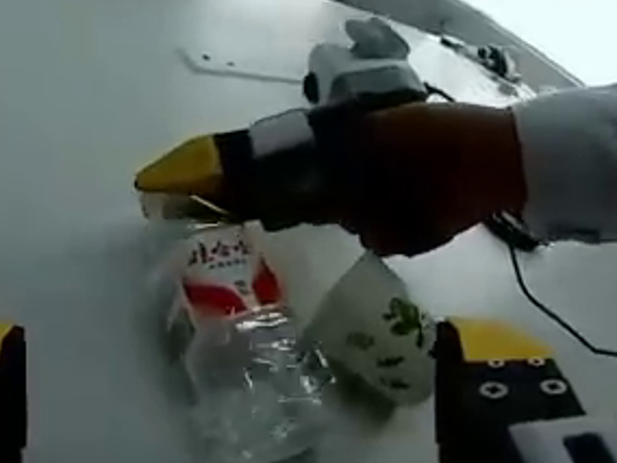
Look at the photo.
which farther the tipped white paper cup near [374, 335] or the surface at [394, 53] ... the surface at [394, 53]
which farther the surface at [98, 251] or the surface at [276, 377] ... the surface at [98, 251]
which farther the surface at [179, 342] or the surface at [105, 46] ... the surface at [105, 46]
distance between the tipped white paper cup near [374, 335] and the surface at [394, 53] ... 18.0 cm
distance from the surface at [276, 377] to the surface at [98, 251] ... 12.8 cm
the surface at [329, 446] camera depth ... 22.7 cm
